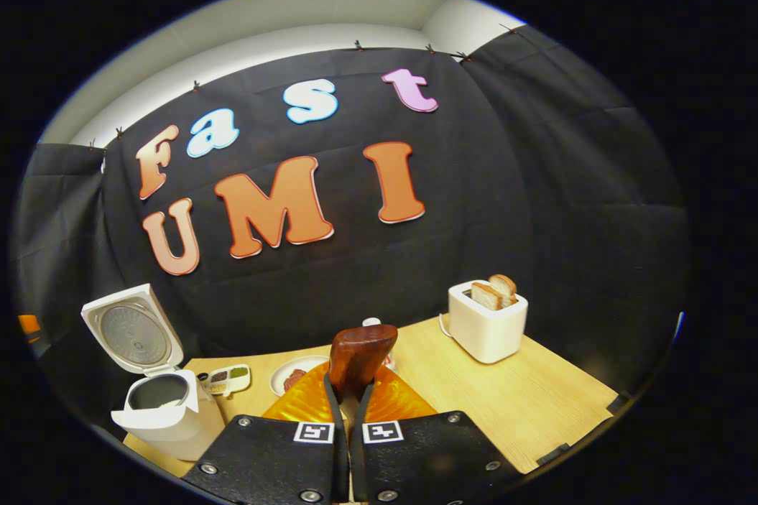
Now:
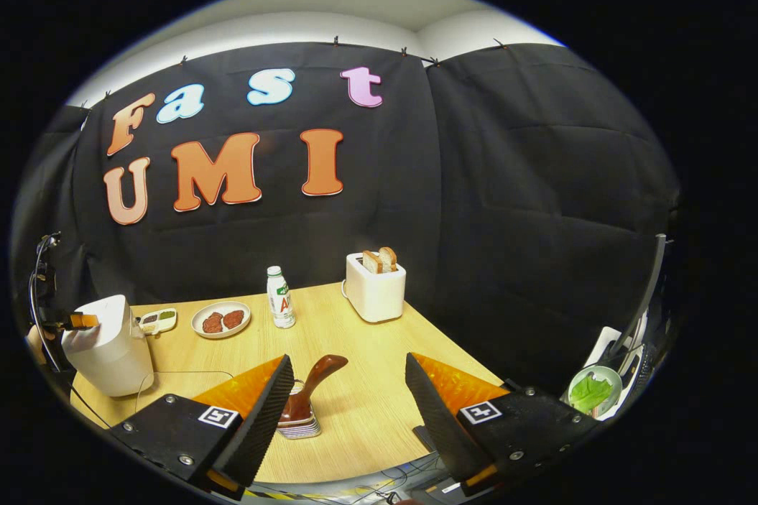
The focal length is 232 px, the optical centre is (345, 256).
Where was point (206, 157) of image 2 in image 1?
[258, 191]
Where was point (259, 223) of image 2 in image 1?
[335, 261]
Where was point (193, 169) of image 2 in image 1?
[245, 206]
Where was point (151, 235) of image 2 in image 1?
[209, 286]
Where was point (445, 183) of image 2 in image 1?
[525, 187]
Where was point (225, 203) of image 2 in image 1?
[291, 244]
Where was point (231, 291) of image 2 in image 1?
[312, 340]
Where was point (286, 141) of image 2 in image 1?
[348, 162]
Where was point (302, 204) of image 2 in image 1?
[383, 234]
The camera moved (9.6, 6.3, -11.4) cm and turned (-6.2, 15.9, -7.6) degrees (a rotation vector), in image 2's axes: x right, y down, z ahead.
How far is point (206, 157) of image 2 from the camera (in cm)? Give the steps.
Same point in image 1: (258, 191)
Lens distortion: too large to triangulate
Estimated depth ~ 66.6 cm
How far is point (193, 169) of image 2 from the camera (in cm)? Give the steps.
Same point in image 1: (245, 206)
Lens distortion: too large to triangulate
Estimated depth ~ 66.5 cm
